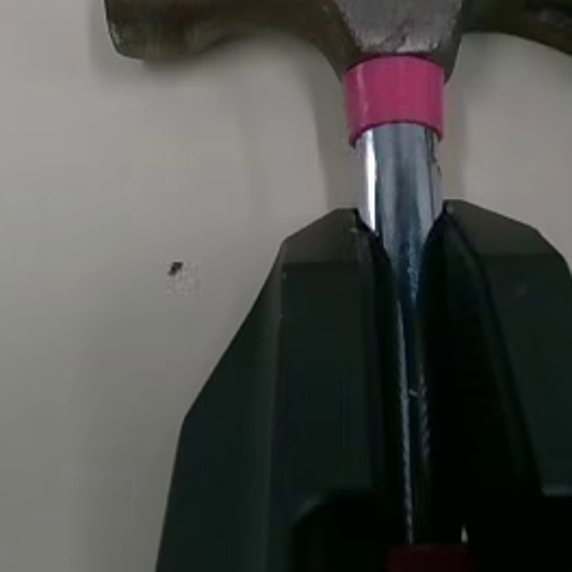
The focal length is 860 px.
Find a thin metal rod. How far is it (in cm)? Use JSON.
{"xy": [395, 157], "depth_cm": 9.7}
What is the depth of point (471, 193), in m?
0.109
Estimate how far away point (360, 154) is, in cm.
10.0
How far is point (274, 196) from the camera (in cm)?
11.0
